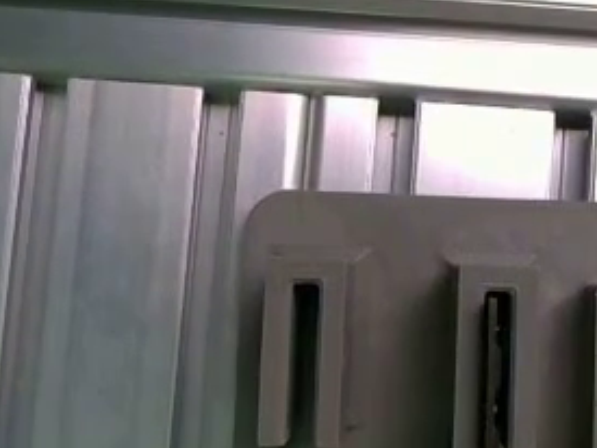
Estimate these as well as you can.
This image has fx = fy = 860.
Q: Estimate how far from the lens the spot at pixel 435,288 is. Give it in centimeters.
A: 18.1
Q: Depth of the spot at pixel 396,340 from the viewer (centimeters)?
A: 18.1
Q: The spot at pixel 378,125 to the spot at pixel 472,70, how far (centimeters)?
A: 2.4
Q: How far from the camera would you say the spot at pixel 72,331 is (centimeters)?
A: 19.3
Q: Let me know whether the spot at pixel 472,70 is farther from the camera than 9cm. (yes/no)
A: yes
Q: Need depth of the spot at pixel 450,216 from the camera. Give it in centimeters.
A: 18.1
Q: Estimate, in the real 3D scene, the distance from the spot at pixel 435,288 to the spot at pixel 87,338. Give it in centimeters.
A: 7.6
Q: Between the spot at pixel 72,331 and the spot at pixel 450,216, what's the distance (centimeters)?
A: 8.5
